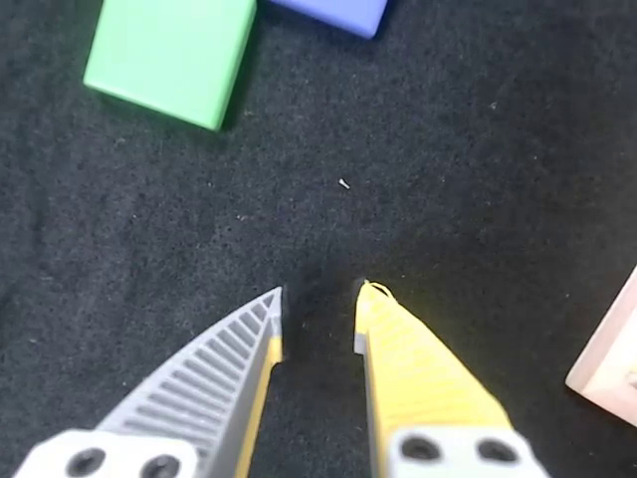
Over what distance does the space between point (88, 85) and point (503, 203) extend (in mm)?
122

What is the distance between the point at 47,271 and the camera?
0.130 m

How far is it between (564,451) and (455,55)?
0.130 meters

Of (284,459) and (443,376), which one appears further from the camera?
(284,459)

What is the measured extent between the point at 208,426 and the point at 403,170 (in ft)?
0.286

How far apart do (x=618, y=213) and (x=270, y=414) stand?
4.84 inches

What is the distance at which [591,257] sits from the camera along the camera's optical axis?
0.459 feet

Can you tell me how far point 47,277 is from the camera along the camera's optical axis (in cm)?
13.0

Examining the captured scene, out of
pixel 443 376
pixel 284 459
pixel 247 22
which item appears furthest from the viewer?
pixel 284 459

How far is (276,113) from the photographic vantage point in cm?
12.9

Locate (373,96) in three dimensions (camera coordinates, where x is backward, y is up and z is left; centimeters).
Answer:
(-13.0, 3.9, -1.9)

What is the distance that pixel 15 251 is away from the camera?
129 mm

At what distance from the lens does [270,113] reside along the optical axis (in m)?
0.129

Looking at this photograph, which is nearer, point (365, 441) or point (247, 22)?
point (247, 22)

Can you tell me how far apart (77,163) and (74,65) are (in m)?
0.027

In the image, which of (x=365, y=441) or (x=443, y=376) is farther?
(x=365, y=441)

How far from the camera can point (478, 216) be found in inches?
5.35

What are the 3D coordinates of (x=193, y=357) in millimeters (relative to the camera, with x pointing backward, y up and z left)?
(-100, -27, 25)

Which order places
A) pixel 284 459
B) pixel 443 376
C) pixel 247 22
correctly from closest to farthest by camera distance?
pixel 443 376
pixel 247 22
pixel 284 459

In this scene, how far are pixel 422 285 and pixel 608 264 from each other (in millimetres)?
59

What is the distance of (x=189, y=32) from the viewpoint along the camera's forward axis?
0.118 metres

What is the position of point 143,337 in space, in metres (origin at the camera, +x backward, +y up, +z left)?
(-0.134, -0.031, 0.048)

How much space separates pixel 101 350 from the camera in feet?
0.437
